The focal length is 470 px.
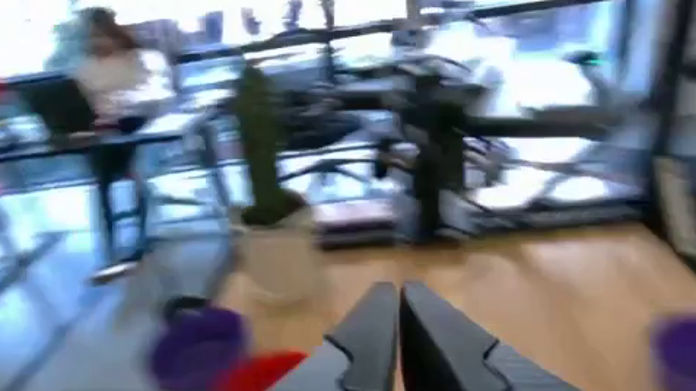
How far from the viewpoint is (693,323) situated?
1.738 ft

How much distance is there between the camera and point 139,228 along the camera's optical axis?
2677 mm

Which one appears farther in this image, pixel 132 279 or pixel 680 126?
pixel 132 279

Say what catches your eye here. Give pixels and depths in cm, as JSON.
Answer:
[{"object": "desk", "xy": [155, 130], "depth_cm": 203.5}]

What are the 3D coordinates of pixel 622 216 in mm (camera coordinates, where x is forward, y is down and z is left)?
(809, 37, -475)

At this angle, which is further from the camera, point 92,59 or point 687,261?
point 92,59

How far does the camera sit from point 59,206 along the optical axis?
3.42 m

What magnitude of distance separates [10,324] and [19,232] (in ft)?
3.66

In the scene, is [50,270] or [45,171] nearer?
[50,270]

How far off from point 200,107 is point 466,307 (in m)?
1.96

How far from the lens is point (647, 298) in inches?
25.14

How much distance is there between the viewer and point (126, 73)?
265.0 centimetres

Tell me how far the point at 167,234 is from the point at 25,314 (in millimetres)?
827

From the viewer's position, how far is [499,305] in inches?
26.32

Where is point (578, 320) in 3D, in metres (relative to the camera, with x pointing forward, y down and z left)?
(0.620, 0.167, -0.308)

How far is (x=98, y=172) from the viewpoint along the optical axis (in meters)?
2.53

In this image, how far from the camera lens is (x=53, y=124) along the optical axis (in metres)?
2.15

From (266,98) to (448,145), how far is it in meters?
0.26
